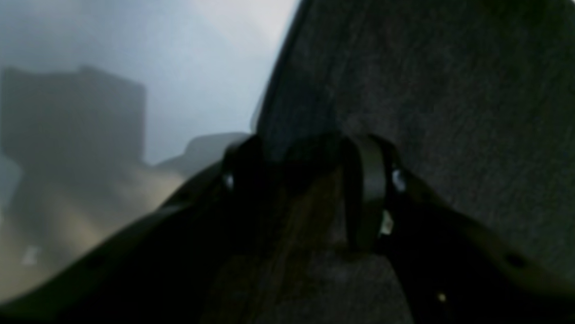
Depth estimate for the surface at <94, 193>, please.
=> About 0.111 m.
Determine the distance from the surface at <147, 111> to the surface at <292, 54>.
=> About 0.058 m.
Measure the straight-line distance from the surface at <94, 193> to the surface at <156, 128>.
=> About 0.035 m.
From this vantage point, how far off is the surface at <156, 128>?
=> About 0.108 m.
